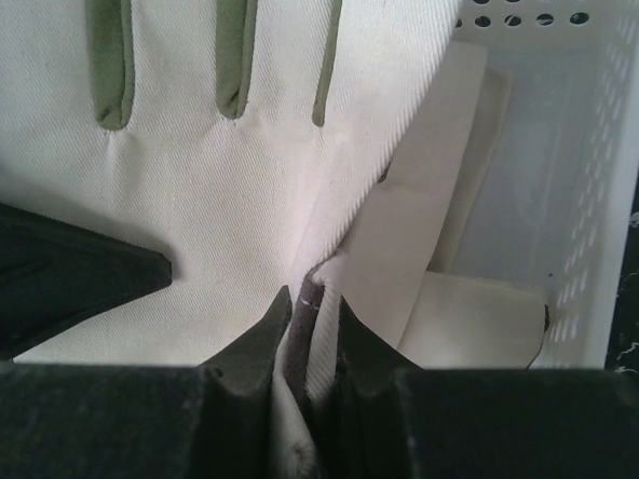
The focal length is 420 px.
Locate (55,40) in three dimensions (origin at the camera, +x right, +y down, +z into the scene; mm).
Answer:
(-71, -54, 113)

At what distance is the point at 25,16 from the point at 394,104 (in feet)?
0.327

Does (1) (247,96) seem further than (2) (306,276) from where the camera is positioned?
Yes

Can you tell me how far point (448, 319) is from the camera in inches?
7.20

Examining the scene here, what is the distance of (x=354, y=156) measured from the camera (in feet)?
0.336

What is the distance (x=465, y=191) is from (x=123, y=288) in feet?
0.519

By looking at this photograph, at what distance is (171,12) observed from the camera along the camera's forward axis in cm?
11.3

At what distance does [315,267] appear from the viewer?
9.8 cm

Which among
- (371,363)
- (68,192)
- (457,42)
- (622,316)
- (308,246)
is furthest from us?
(457,42)

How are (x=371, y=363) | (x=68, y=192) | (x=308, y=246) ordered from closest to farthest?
(x=371, y=363) → (x=308, y=246) → (x=68, y=192)

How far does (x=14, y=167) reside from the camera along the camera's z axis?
0.123 meters

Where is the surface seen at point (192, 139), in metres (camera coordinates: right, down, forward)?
(-0.039, -0.031, 0.129)

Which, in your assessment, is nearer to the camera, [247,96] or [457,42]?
[247,96]

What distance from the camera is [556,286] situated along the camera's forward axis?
18.6 cm

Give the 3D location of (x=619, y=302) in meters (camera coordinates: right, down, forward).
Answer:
(0.130, 0.027, 0.182)

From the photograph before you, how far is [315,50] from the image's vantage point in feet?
0.350

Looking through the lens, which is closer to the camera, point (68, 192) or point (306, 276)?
point (306, 276)

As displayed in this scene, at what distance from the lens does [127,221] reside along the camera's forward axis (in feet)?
0.442

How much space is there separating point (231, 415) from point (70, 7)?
0.121 metres

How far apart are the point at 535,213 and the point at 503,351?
0.225 ft

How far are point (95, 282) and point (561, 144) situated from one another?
0.205 m

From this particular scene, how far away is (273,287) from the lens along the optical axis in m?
0.146

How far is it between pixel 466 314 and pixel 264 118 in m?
0.119
